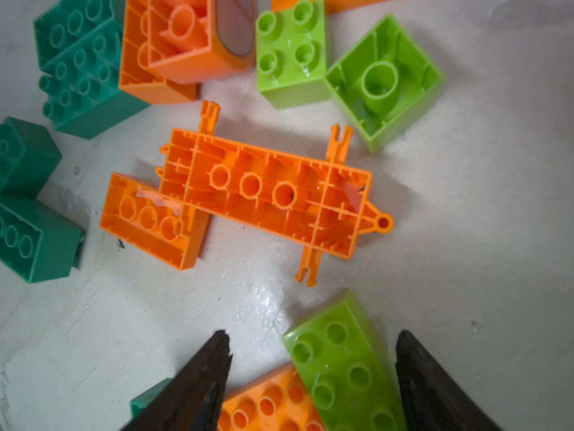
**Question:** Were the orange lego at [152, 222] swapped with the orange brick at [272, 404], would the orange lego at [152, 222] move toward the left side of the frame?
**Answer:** no

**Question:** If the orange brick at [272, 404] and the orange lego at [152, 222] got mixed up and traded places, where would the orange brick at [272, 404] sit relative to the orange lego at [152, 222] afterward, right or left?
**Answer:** left

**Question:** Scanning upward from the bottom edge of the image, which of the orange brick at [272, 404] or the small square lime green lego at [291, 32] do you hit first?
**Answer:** the orange brick

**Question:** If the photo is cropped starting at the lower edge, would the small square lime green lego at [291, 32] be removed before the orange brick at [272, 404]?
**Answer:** no

